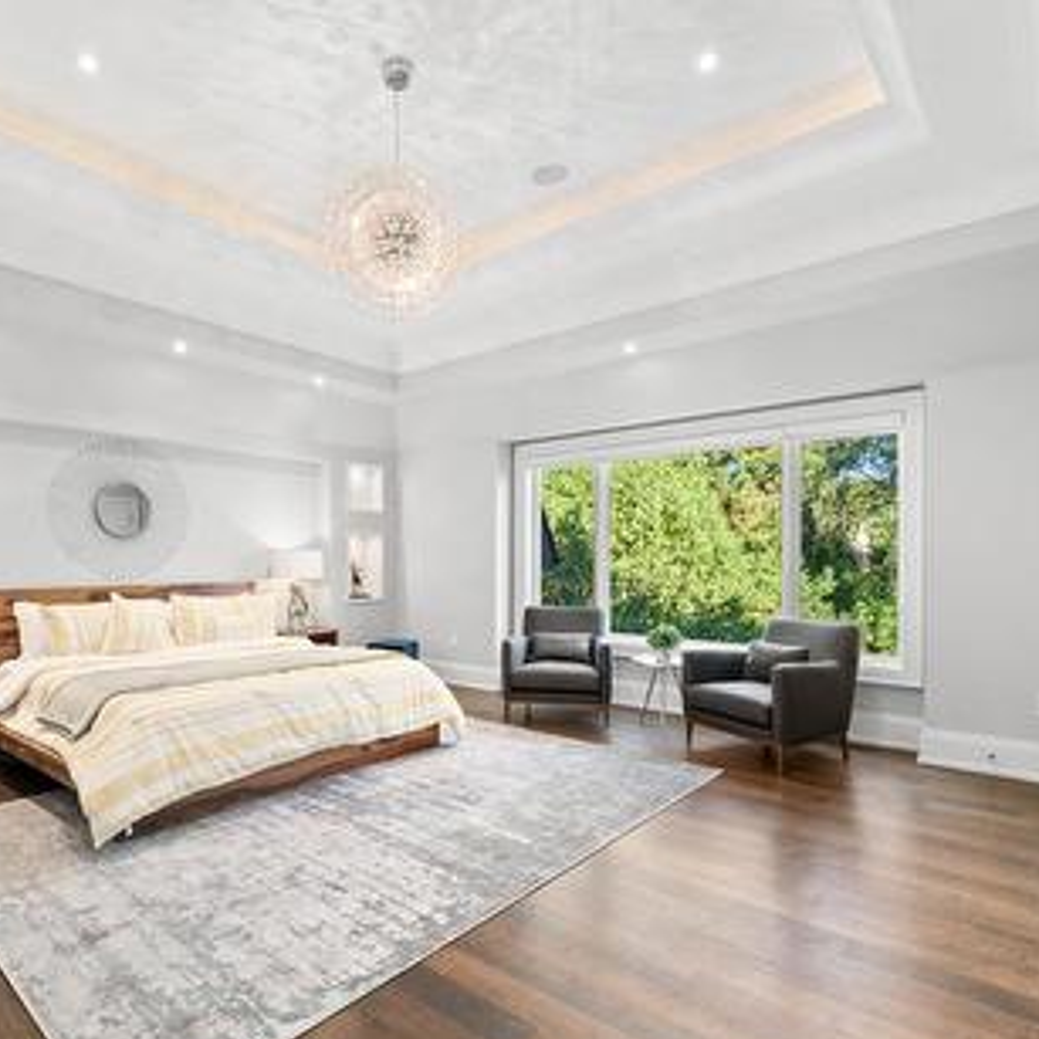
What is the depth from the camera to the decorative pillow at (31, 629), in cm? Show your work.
Edge pixels: (27, 601), (36, 657)
True span parallel to the image plane: about 38.0 cm
Span in the image = sqrt((36 - 27)^2 + (657 - 601)^2) = 57 px
Focal length: about 700 px
Depth = focal length * true span / span in the image = 700 * 38.0 / 57 = 466.7 cm
